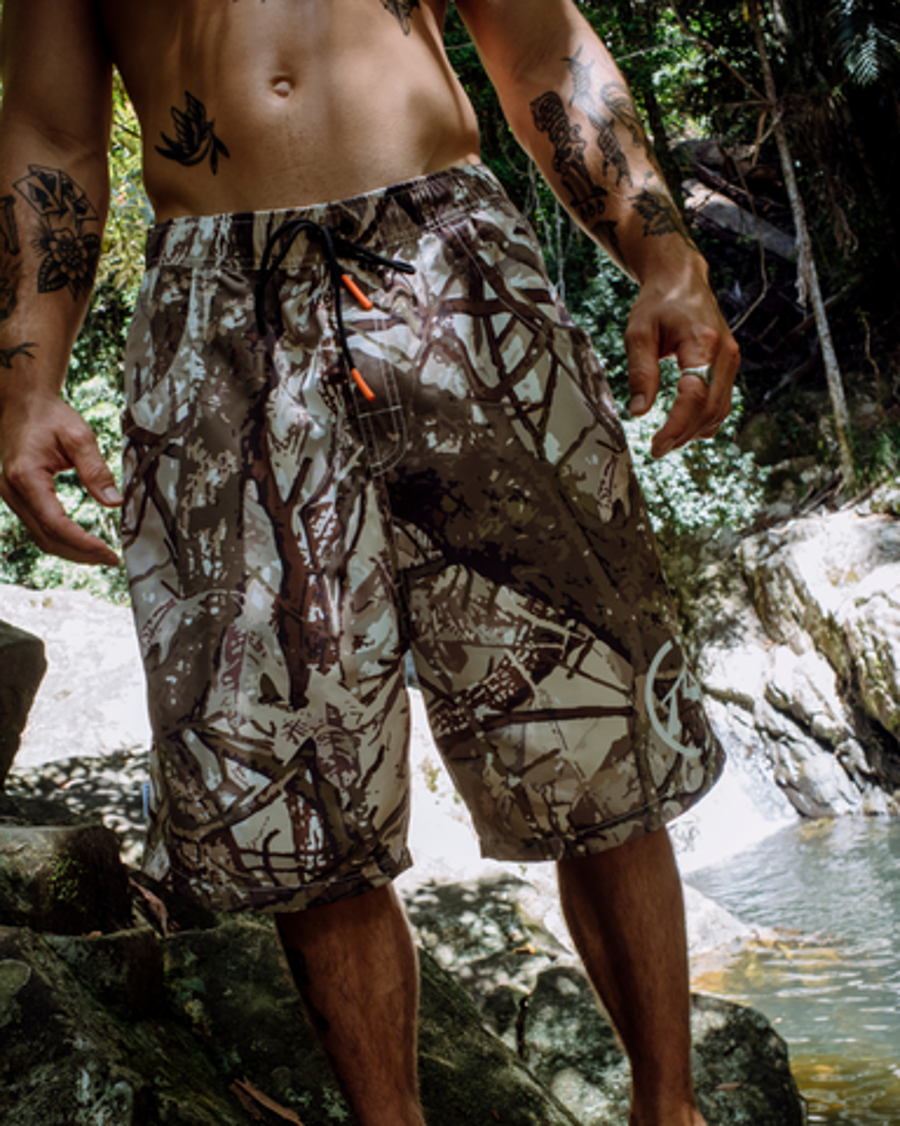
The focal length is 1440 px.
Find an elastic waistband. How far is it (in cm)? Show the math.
Location: (343, 216)
Opposite edges: (146, 259), (502, 188)
Size in the image = √((502 − 146)² + (259 − 188)²) = 363 px
Real size ≈ 31.6 cm
Distance from the camera = focal length × real size ÷ size in the image = 1440 × 31.6 ÷ 363 = 125.4 cm
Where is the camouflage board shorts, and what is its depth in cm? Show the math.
Location: (390, 554)
Opposite edges: (319, 209), (495, 857)
Size in the image = √((495 − 319)² + (857 − 209)²) = 671 px
Real size ≈ 56.8 cm
Distance from the camera = focal length × real size ÷ size in the image = 1440 × 56.8 ÷ 671 = 121.9 cm
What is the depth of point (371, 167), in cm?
125.7
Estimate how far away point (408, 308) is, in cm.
123.4
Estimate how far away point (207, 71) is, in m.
1.269
